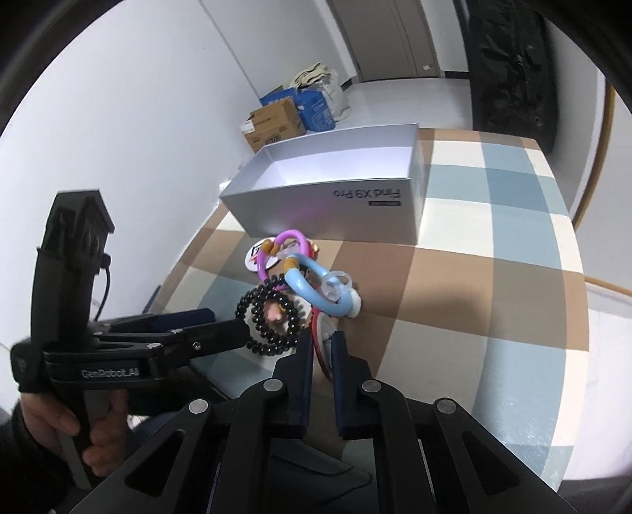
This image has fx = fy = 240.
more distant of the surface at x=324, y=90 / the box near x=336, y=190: The surface at x=324, y=90.
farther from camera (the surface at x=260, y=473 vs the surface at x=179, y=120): The surface at x=179, y=120.
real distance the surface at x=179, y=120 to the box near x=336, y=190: 1.103 metres.
